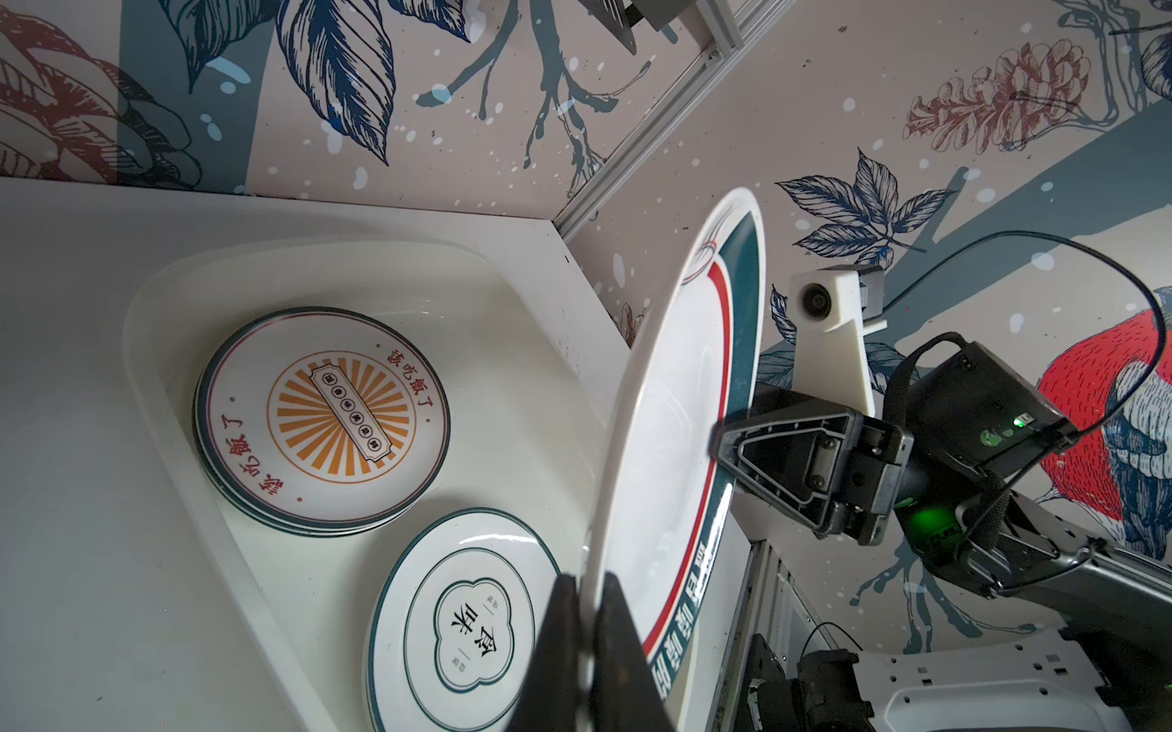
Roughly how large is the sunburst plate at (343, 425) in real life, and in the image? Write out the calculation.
Actual span: about 17.6 cm
Edge pixels: (318, 533), (326, 308)
Apparent span = sqrt((326 - 318)^2 + (533 - 308)^2) = 225 px
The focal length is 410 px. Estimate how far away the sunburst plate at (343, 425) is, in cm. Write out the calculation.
Distance = focal length * actual span / apparent span = 410 * 17.6 / 225 = 32.1 cm
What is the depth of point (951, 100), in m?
0.539
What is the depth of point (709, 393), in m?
0.185
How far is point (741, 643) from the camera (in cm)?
59.4
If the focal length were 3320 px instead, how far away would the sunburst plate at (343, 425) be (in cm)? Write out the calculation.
Distance = focal length * actual span / apparent span = 3320 * 17.6 / 225 = 259.7 cm
